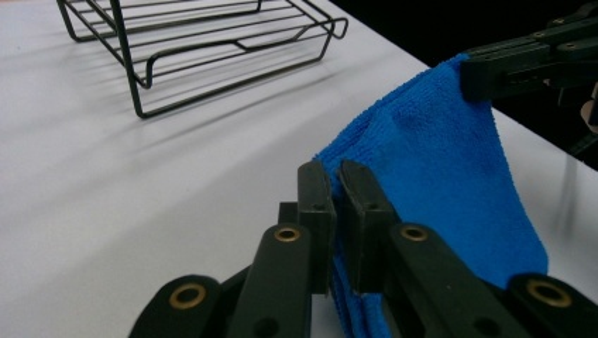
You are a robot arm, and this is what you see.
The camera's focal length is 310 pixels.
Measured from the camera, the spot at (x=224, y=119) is 9.2 inches away.
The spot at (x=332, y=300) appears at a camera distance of 6.5 inches.
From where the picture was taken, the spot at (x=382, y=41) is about 15.8 inches away.
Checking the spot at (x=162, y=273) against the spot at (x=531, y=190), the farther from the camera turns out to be the spot at (x=531, y=190).
